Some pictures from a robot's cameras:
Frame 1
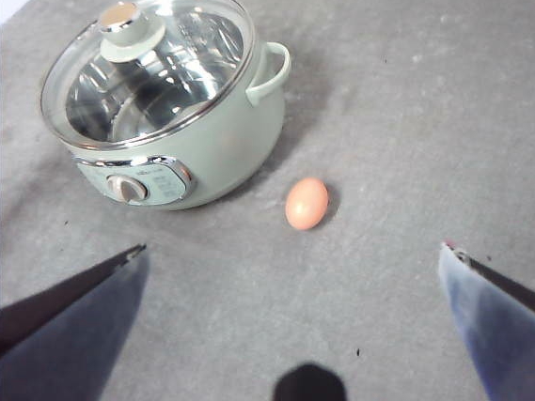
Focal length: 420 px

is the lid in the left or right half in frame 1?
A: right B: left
B: left
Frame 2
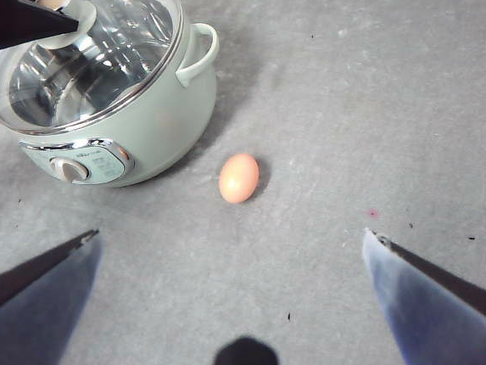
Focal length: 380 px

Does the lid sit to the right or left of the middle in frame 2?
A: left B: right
A: left
